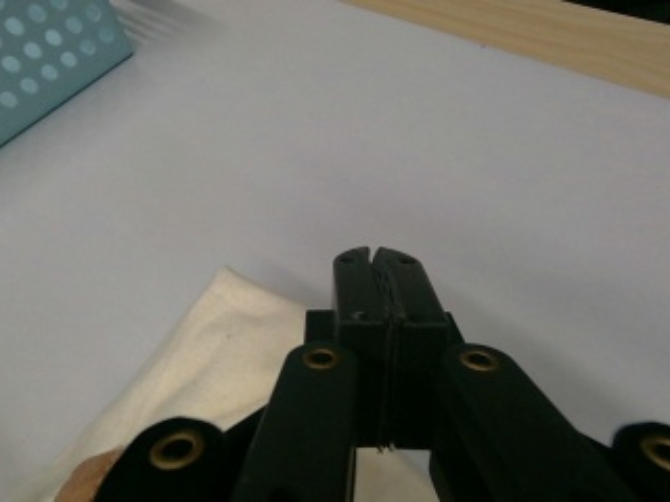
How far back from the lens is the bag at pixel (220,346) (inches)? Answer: approx. 7 in
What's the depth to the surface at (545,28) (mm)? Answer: approx. 308 mm
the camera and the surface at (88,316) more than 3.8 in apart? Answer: yes
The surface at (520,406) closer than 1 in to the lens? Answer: no
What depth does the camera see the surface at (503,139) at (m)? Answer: approx. 0.23 m
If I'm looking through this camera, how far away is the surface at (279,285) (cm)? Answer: approx. 20 cm
